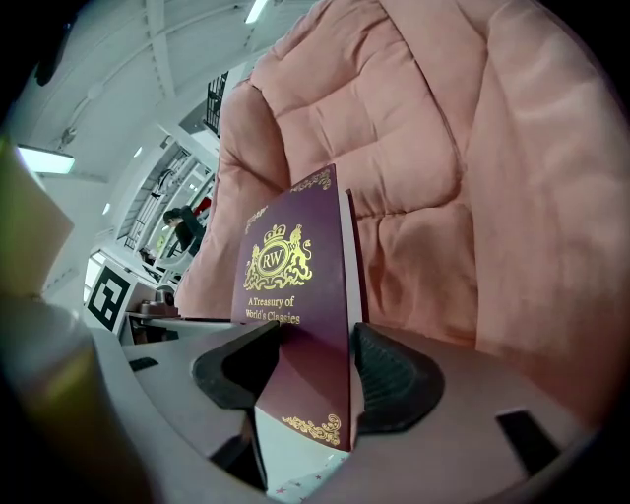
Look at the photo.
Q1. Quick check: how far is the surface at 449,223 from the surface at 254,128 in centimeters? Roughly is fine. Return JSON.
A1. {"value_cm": 46}

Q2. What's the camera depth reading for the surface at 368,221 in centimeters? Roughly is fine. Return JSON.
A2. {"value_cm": 29}

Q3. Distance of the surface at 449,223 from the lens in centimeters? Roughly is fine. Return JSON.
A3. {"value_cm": 16}

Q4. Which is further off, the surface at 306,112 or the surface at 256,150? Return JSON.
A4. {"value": "surface at 256,150"}

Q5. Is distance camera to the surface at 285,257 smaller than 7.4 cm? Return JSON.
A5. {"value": false}

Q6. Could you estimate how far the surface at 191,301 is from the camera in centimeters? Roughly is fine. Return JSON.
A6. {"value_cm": 23}

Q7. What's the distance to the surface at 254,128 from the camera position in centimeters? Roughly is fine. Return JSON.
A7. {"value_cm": 30}

